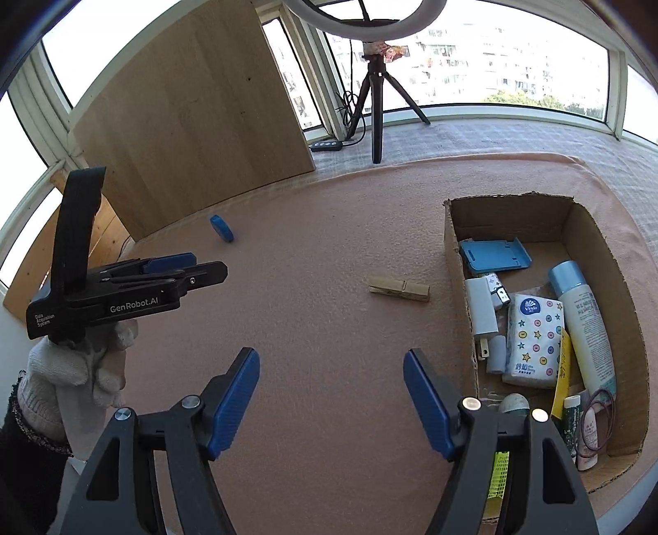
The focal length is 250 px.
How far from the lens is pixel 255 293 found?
301 millimetres

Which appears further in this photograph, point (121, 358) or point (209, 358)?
point (209, 358)

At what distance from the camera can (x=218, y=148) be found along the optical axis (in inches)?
15.53

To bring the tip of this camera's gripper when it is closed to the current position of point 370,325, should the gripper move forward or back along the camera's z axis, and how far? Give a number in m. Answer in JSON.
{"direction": "forward", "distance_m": 0.105}

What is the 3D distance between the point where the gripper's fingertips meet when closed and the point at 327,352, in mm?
106

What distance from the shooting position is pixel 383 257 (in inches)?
10.76

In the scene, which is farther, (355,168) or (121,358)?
(355,168)

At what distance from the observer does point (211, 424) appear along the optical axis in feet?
0.214

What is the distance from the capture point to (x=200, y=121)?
13.81 inches

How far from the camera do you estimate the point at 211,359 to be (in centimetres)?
26.7

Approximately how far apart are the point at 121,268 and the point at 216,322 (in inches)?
5.75

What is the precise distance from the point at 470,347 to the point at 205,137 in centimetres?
51.0

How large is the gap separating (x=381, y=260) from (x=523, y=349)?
6.76 inches

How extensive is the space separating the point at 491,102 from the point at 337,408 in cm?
68.9

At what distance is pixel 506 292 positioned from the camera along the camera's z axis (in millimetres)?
188

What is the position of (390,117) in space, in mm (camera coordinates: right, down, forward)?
(131, -366, 455)

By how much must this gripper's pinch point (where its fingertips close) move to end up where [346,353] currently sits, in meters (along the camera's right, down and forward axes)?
(0.014, 0.026, 0.097)

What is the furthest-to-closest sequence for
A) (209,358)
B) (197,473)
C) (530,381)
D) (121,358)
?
1. (209,358)
2. (121,358)
3. (530,381)
4. (197,473)

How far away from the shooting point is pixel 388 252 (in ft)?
0.901

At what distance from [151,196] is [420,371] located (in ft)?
2.089

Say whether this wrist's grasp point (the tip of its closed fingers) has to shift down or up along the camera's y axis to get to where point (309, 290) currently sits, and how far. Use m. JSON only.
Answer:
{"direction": "up", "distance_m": 0.031}

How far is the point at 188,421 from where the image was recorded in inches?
2.44

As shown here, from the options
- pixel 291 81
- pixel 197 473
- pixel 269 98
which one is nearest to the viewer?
pixel 197 473

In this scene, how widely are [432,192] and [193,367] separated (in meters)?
0.383

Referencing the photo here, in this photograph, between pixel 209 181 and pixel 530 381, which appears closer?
pixel 530 381

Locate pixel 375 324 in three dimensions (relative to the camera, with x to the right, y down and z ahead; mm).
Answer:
(43, 36, 234)

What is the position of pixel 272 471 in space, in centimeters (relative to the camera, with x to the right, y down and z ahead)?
(-5.2, 16.7, 18.0)
